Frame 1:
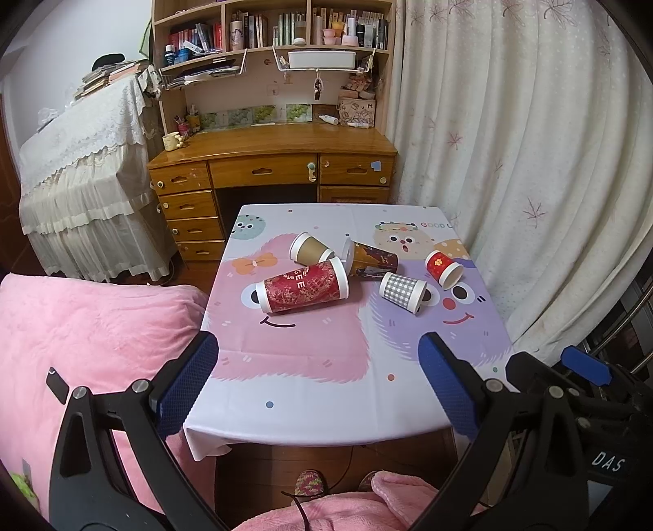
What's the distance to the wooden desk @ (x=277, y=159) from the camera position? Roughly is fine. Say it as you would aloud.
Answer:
one hundred thirty-six centimetres
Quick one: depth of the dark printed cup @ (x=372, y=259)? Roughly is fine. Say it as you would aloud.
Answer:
sixty-two centimetres
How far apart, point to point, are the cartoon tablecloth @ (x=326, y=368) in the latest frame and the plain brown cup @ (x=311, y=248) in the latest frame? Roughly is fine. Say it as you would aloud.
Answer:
thirty centimetres
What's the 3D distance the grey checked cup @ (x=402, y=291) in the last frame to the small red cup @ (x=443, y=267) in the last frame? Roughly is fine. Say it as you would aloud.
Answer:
fifteen centimetres
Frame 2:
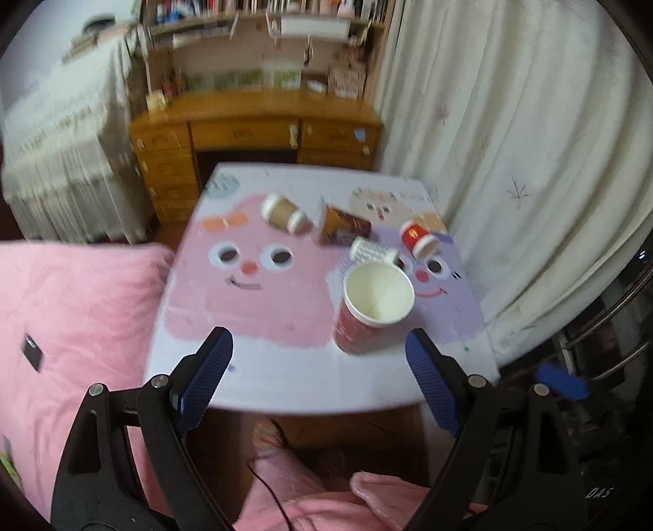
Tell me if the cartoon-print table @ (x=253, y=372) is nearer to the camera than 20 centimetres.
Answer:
no
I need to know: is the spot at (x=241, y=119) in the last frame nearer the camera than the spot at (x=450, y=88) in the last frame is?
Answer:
no
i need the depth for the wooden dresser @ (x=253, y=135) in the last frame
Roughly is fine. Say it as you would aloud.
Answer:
one hundred twenty centimetres
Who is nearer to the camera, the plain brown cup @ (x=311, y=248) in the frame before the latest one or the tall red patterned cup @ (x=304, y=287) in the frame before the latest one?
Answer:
the tall red patterned cup
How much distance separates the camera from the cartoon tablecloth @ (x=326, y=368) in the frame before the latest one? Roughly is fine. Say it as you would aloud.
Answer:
forty-seven centimetres
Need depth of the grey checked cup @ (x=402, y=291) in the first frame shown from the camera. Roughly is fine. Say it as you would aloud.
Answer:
fifty-six centimetres
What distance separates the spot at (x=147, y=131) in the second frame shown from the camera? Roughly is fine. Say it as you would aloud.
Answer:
one hundred four centimetres
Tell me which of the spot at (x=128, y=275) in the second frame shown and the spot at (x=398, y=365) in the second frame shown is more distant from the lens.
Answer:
the spot at (x=128, y=275) in the second frame shown
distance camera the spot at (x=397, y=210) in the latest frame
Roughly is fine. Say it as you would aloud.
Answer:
seventy-six centimetres
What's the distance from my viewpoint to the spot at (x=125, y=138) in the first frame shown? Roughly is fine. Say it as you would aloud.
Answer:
one hundred seven centimetres
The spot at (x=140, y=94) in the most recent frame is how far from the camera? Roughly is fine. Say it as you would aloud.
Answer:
one hundred two centimetres
